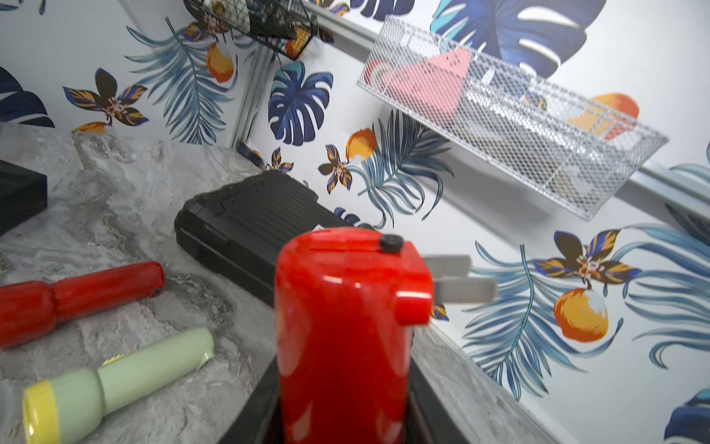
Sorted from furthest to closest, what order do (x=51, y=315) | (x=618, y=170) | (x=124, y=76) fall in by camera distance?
1. (x=124, y=76)
2. (x=618, y=170)
3. (x=51, y=315)

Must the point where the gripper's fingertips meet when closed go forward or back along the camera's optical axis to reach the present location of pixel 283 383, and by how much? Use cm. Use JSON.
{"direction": "back", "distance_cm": 2.7}

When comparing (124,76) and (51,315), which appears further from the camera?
(124,76)

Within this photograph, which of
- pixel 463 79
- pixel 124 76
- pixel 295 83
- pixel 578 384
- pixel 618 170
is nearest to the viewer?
pixel 618 170

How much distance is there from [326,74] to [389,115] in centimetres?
21.3

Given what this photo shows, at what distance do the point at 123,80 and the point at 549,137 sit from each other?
79.5 cm

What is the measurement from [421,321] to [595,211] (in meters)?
0.388

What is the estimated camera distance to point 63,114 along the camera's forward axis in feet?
1.607

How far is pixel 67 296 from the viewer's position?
8.84 inches

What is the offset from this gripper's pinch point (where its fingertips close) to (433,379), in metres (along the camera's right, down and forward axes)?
(0.147, 0.198, 0.313)

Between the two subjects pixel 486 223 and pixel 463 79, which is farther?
pixel 486 223

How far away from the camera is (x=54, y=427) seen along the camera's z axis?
0.163 m

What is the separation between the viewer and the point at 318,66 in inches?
25.86

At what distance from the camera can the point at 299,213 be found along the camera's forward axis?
1.515ft

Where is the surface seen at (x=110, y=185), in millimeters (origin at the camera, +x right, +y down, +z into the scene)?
(-377, -48, 400)

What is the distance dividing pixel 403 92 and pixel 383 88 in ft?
0.127

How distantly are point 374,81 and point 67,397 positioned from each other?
1.628 feet

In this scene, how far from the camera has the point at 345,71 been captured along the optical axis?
2.017 feet

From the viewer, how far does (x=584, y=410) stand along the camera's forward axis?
0.442 meters

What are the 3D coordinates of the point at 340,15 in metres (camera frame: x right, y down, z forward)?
(-0.008, -0.449, 0.592)

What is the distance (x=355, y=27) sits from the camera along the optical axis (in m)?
0.547

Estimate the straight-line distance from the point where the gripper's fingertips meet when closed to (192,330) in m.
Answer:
0.226

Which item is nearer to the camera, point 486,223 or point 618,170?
point 618,170

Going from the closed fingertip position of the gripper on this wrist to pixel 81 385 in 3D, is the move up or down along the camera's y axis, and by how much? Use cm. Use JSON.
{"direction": "down", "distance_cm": 6.2}

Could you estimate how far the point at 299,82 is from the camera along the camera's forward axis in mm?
700

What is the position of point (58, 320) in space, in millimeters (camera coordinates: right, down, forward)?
(-256, 86, 222)

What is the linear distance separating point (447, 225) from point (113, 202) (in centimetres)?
59.3
